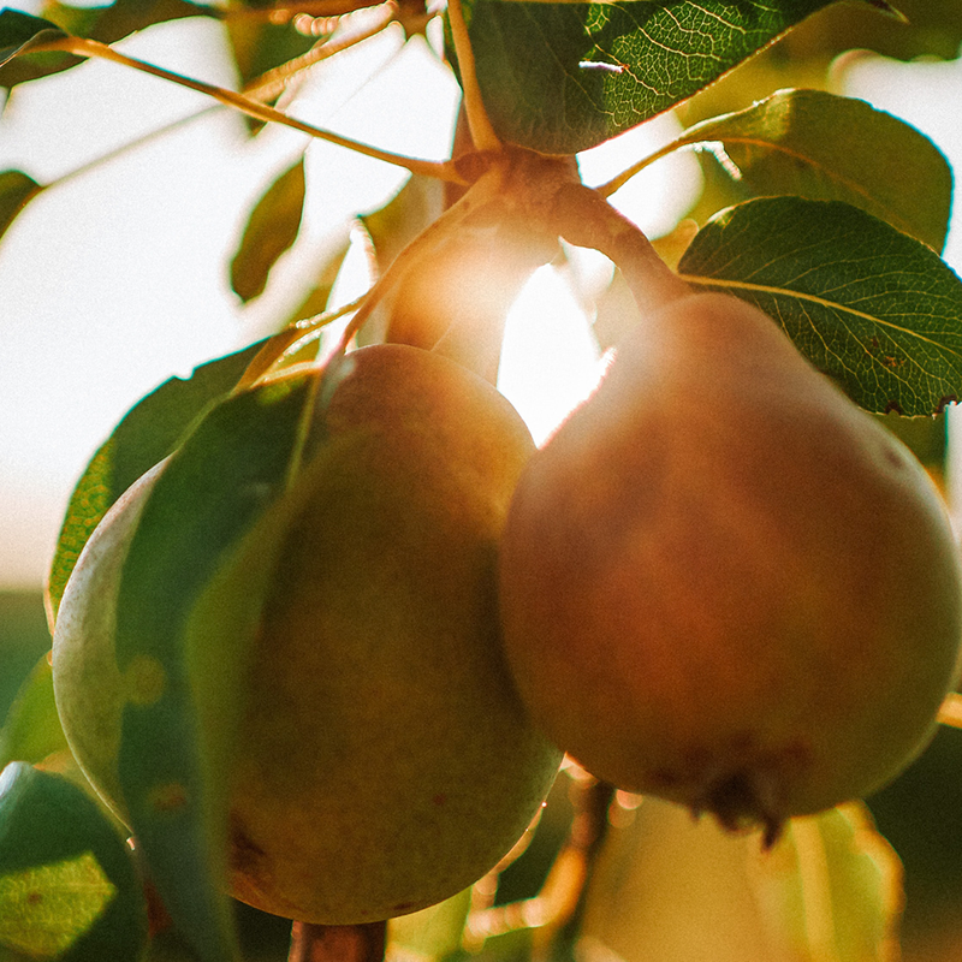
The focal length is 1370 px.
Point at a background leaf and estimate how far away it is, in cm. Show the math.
Pixel: (835, 158)
Opposite edges: (695, 124), (950, 191)
Size in pixels = √((950 - 695)² + (191 - 124)²) = 264 px
True size ≈ 4.7 cm
Depth = focal length × true size / size in pixels = 1370 × 4.7 / 264 = 24.4 cm
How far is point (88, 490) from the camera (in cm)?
22.6
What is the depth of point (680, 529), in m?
0.17
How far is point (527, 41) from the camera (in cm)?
19.4
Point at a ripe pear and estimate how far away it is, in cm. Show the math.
Pixel: (362, 658)
Opposite edges: (309, 918), (420, 350)
Size in pixels = √((420 - 309)² + (918 - 350)²) = 579 px
True size ≈ 7.9 cm
Depth = focal length × true size / size in pixels = 1370 × 7.9 / 579 = 18.7 cm
